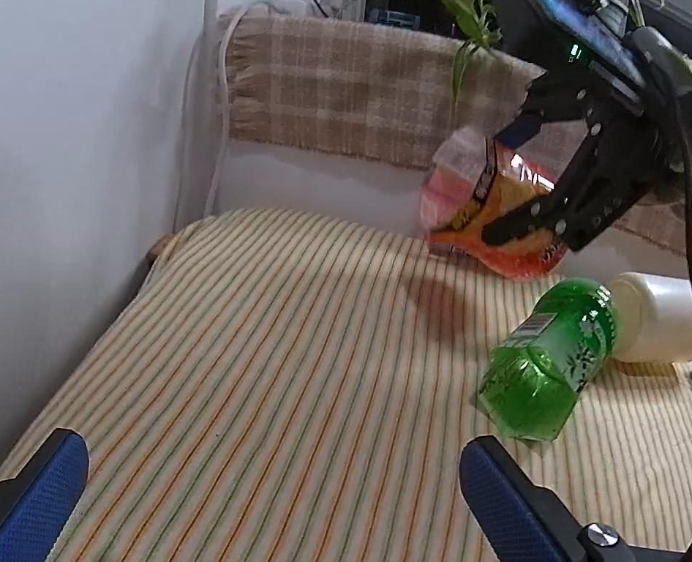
**Question:** Where in the image do you see a plaid cloth, and how far from the camera (in cm)?
**Answer:** 341,72, 39.6 cm

**Question:** Give the pixel coordinates of a striped cloth.
**Answer:** 268,432

**Question:** What's the distance to the surface at 515,83 from the camera position, in cm? Digits only.
**Answer:** 37.4

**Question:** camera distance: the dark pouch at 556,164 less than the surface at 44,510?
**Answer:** Not in this picture.

**Question:** What's the depth to the surface at 339,410, in cm? Digits only.
**Answer:** 23.5

